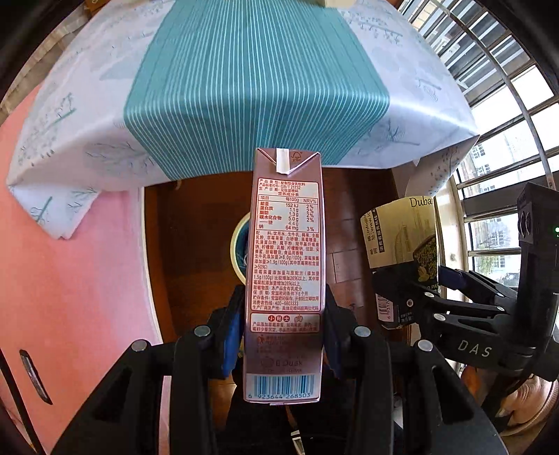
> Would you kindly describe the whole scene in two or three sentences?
A black gripper holds up an upright carton with Chinese text and a barcode in front of a cloth-covered table. Another gripper on the right holds a dark and tan package near a window. The floor below is dark brown, and there is a pink surface on the left.
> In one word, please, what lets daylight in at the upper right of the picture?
Window
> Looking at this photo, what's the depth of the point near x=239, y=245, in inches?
Roughly 21.8 inches from the viewpoint.
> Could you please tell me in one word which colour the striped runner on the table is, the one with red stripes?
Teal
